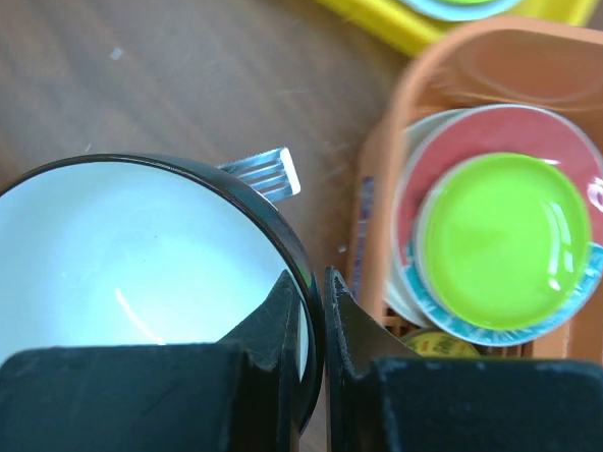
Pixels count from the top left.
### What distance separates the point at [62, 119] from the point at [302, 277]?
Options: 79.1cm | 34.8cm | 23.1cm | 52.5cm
34.8cm

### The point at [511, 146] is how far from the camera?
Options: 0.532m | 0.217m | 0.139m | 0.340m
0.340m

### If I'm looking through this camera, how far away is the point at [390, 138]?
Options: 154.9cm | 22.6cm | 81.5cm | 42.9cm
22.6cm

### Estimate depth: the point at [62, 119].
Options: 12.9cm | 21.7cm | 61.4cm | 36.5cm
36.5cm

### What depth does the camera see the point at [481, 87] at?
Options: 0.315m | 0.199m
0.315m

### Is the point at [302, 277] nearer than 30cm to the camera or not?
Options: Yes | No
Yes

